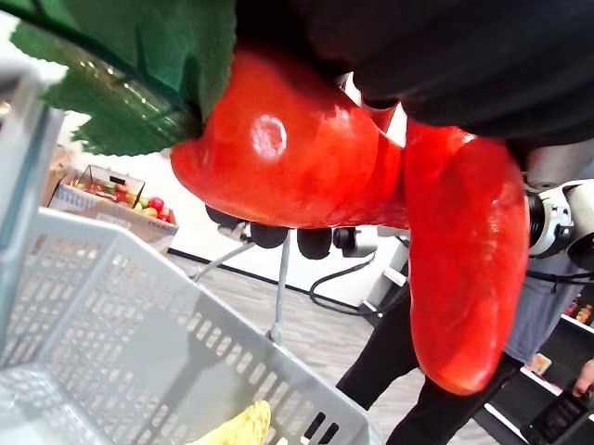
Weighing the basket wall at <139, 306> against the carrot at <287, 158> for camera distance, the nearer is the carrot.
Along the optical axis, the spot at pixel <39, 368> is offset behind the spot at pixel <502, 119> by 230 millimeters.
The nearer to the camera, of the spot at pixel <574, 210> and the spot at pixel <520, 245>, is the spot at pixel <520, 245>.
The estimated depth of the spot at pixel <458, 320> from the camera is 79 millimeters.
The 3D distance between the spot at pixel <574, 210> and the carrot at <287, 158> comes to 317 millimeters.
